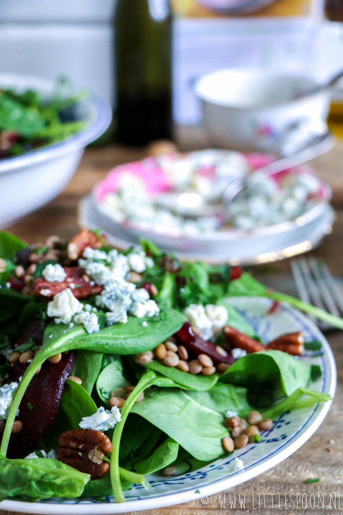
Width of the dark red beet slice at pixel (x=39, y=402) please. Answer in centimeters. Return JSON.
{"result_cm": 2.4}

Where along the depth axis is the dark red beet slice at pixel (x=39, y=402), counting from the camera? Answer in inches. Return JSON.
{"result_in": 14.1}

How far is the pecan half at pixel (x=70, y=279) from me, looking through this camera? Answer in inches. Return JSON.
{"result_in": 15.2}

